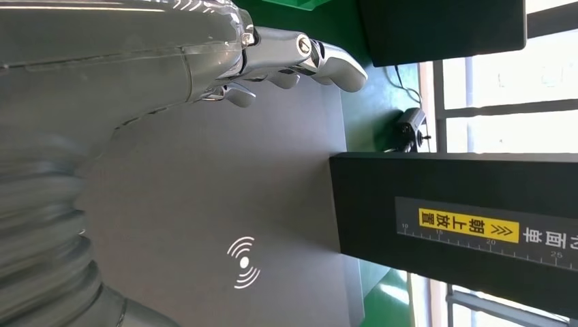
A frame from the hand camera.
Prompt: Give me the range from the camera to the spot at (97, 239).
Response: Somewhere near 166 mm.

